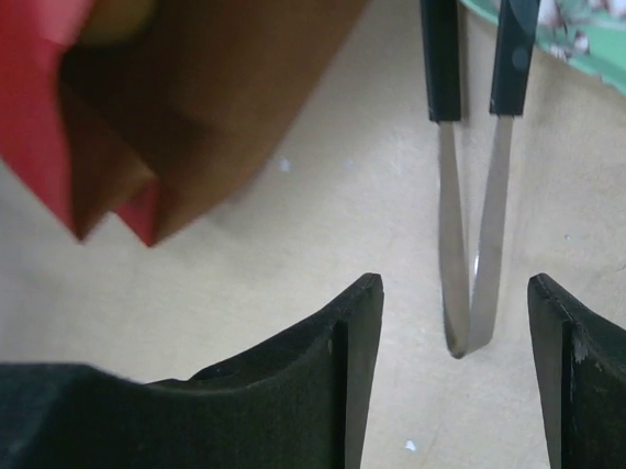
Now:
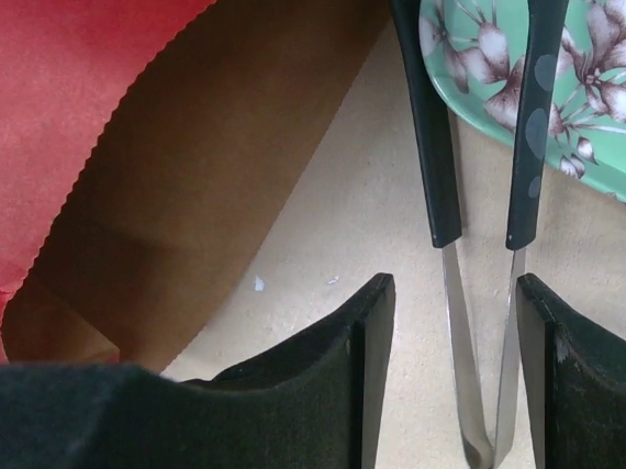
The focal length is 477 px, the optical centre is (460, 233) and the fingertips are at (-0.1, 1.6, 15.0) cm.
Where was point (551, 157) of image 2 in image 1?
[544, 42]
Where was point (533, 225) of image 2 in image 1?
[518, 101]
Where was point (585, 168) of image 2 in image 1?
[573, 52]
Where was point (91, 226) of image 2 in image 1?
[158, 105]
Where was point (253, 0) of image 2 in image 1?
out of view
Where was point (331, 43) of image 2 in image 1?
out of view
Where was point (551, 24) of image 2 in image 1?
out of view
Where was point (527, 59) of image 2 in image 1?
out of view
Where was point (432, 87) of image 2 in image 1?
out of view
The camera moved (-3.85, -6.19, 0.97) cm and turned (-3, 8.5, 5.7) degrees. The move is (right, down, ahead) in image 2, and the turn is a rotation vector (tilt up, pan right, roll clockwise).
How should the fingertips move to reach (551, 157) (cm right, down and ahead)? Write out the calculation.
Same point in image 1: (544, 42)
Lens distortion: small
Without the rotation = (544, 42) rotated by (3, -8.5, -5.7) degrees = (453, 11)
Parallax in y = 11 - 157 = -146 px
Pixels from centre = 11 - 233 = -222 px
Depth = (focal length * move down - pixels from centre * move ahead) / parallax = (477 * (-6.19) - (-222) * 0.97) / (-146) = (-2952.63 - (-215.34)) / (-146) = -2737.29 / (-146) = 18.7 cm
Right of the camera = (x - centre x) * depth / focal length = (551 - 460) * 18.7 / 477 = 3.6 cm
Down from the camera = (y - centre y) * depth / focal length = (157 - 233) * 18.7 / 477 = -3.0 cm
Offset = (right, down, depth) - fingertips = (3.6, -3.0, 18.7) - (-0.1, 1.6, 15.0) = (3.7, -4.6, 3.7) cm
Between the fingers? no
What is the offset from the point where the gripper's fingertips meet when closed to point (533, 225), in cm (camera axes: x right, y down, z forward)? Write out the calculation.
Same point in image 1: (518, 101)
Lens distortion: small
Without the rotation = (518, 101) rotated by (3, -8.5, -5.7) degrees = (433, 73)
Parallax in y = 73 - 225 = -152 px
Pixels from centre = 73 - 233 = -160 px
Depth = (focal length * move down - pixels from centre * move ahead) / parallax = (477 * (-6.19) - (-160) * 0.97) / (-152) = (-2952.63 - (-155.2)) / (-152) = -2797.43 / (-152) = 18.4 cm
Right of the camera = (x - centre x) * depth / focal length = (533 - 460) * 18.4 / 477 = 2.8 cm
Down from the camera = (y - centre y) * depth / focal length = (225 - 233) * 18.4 / 477 = -0.3 cm
Offset = (right, down, depth) - fingertips = (2.8, -0.3, 18.4) - (-0.1, 1.6, 15.0) = (2.9, -1.9, 3.4) cm
Between the fingers? no
